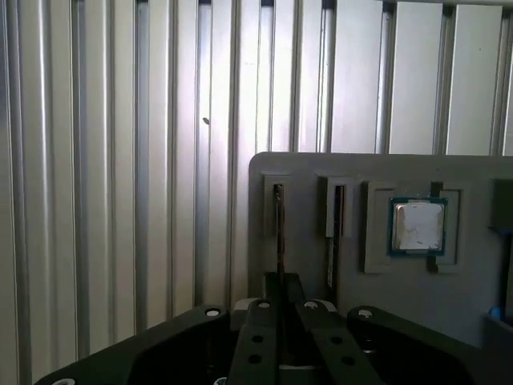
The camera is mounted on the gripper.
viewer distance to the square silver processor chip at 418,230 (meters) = 0.19
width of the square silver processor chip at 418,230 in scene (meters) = 0.03
